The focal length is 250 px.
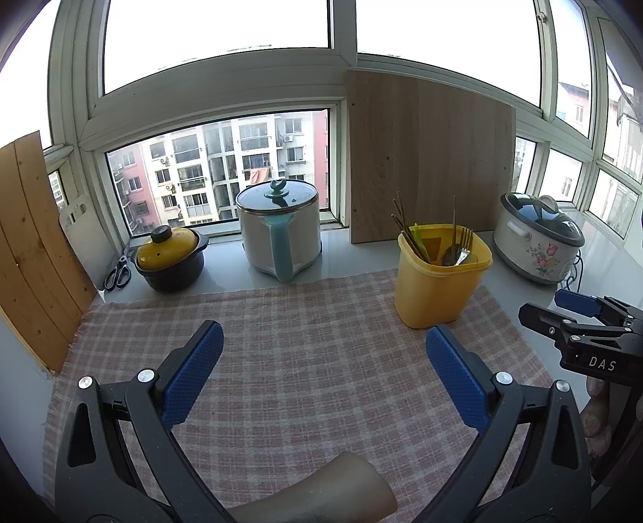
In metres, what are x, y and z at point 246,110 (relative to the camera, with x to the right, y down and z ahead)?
(-0.171, -0.320, 0.469)

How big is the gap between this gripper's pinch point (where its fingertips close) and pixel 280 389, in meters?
0.24

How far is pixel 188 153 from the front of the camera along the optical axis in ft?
1.74

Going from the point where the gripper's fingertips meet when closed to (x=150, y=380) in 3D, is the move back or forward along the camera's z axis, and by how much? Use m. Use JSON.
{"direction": "back", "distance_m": 0.070}

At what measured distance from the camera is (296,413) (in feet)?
0.90

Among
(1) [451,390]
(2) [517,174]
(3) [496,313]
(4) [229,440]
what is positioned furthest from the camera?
(2) [517,174]

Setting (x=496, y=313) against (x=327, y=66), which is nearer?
(x=496, y=313)

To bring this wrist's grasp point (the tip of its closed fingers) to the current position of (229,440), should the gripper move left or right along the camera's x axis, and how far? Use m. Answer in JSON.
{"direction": "left", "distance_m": 0.119}

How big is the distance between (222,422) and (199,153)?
0.59 m

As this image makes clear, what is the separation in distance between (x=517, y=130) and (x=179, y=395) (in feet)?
3.36

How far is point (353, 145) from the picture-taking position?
49.5cm

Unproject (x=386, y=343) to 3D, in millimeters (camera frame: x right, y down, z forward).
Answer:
(101, 141, 363)

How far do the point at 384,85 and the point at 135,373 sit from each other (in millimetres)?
740

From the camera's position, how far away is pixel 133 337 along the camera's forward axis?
34.9cm

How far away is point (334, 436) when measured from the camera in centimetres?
24.5

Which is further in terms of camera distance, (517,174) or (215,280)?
(517,174)

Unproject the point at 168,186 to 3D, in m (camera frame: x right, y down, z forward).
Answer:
(-0.420, -0.184, 0.563)

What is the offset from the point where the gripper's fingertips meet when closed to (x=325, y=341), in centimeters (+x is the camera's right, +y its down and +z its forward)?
(0.4, 10.2, 24.0)

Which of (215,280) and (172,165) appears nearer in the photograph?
(215,280)

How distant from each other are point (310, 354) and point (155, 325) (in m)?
0.30

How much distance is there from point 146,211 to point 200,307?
39.6 cm

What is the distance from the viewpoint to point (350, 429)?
0.831 feet

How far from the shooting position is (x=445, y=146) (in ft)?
1.71

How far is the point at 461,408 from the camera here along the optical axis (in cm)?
6.9

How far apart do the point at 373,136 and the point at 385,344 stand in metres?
0.42

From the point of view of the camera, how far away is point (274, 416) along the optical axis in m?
0.27

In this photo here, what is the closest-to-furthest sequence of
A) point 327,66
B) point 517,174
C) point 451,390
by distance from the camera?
point 451,390
point 327,66
point 517,174
